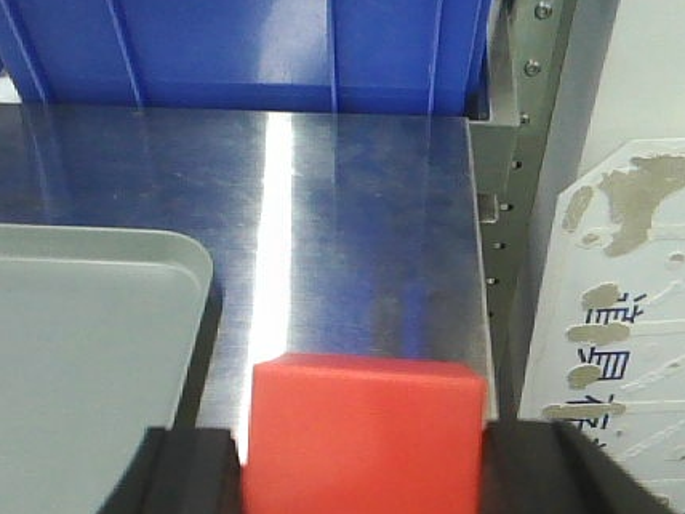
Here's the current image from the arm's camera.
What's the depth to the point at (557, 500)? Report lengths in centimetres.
9.8
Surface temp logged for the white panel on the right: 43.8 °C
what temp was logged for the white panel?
43.8 °C
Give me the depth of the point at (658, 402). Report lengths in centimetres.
103.4
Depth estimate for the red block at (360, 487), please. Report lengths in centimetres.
10.8
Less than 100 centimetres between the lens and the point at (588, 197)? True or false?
True
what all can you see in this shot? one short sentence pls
A red block, a grey tray, a ribbed blue plastic wall or bin, a metal upright with holes, and a worn white panel with dark blue writing.
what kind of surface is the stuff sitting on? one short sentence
It's a shiny, scuffed metal surface with a bright light reflection running down it.
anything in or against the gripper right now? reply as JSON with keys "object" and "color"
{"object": "block", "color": "red"}
